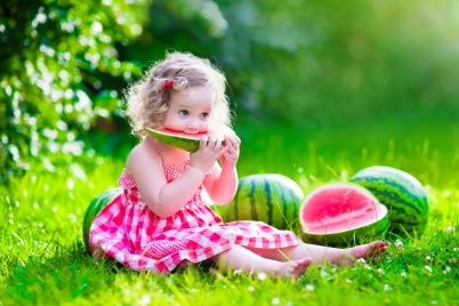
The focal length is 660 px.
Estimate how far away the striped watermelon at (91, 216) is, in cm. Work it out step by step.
Edges: (119, 187), (86, 252)
Actual size ≈ 42.5 cm
Size in pixels = √((119 - 86)² + (252 - 187)²) = 73 px
Distance = focal length · actual size / size in pixels = 660 · 42.5 / 73 = 384.2 cm
